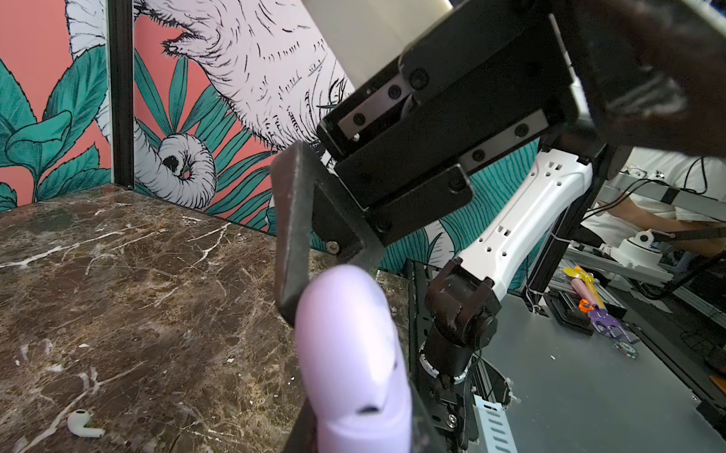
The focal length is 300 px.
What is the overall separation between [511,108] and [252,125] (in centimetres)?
66.5

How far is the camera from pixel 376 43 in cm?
12.3

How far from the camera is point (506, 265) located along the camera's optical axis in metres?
0.376

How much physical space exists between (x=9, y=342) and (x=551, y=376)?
71.8 centimetres

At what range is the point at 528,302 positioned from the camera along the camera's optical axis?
0.698 meters

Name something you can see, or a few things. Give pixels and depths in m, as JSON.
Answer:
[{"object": "lilac charging case", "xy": [354, 384], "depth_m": 0.061}]

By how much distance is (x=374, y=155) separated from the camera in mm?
144

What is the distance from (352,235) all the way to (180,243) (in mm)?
539

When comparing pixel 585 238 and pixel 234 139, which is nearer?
pixel 234 139

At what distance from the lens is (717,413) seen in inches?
20.01

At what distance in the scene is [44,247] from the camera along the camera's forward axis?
1.503 ft

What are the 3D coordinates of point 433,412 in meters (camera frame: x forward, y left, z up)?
(0.374, -0.086, -0.212)

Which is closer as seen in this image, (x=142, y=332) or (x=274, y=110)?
(x=142, y=332)

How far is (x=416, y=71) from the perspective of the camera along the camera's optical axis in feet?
0.391

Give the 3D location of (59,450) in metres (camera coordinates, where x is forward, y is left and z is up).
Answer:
(0.258, 0.257, -0.178)

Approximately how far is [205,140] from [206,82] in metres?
0.119

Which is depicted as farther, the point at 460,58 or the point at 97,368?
the point at 97,368

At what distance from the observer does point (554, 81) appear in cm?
11.8
